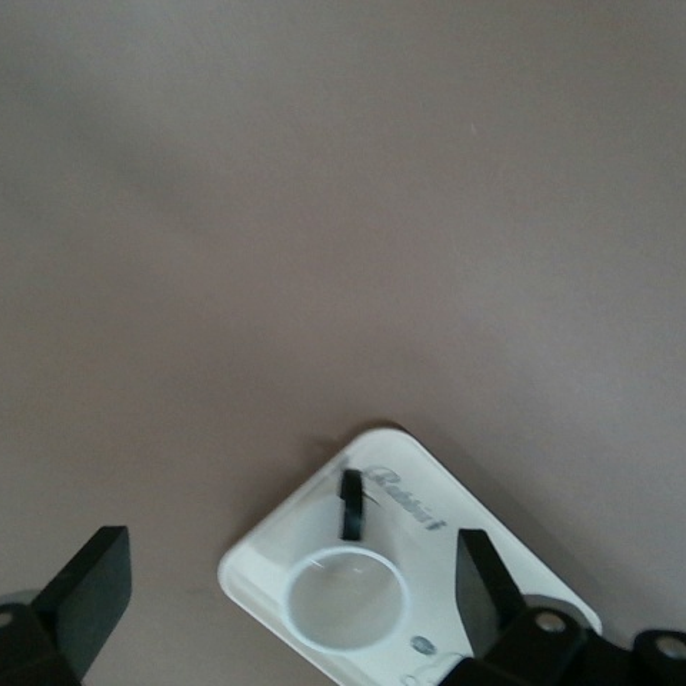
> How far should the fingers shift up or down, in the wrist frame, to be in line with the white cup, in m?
down: 0.165
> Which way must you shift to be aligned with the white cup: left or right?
right
